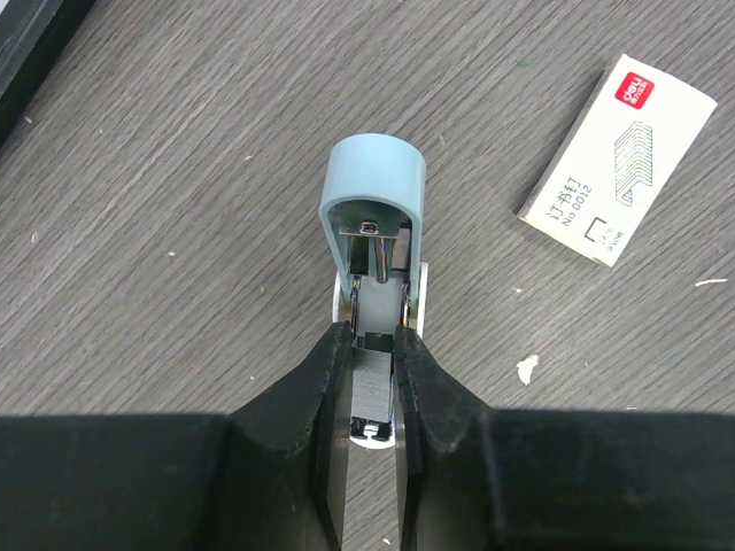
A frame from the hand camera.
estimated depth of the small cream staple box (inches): 5.5
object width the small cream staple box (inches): 1.2
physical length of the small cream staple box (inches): 2.1
